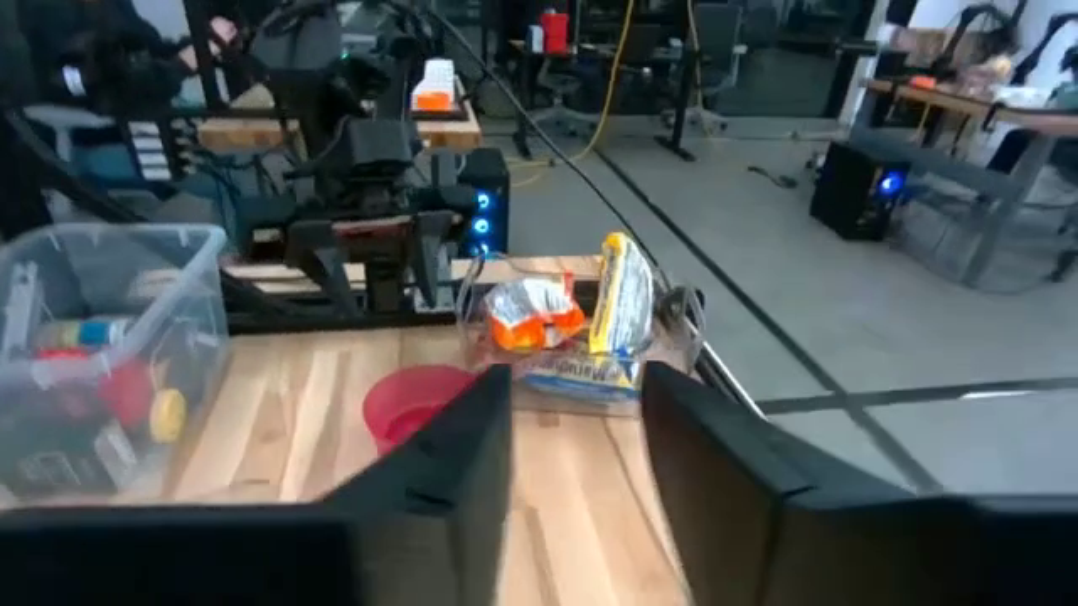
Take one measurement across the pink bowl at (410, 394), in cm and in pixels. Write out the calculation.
Actual size ≈ 9.9 cm
Edges: (370, 430), (443, 365)
Size in the image = √((443 − 370)² + (430 − 365)²) = 98 px
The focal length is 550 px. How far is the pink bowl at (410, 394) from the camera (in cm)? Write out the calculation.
Depth = focal length × actual size ÷ size in the image = 550 × 9.9 ÷ 98 = 55.6 cm
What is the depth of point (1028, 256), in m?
2.923
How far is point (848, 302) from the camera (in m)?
2.578
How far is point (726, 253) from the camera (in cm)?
297.1
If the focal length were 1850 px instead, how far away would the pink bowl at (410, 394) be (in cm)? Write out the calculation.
Depth = focal length × actual size ÷ size in the image = 1850 × 9.9 ÷ 98 = 186.9 cm
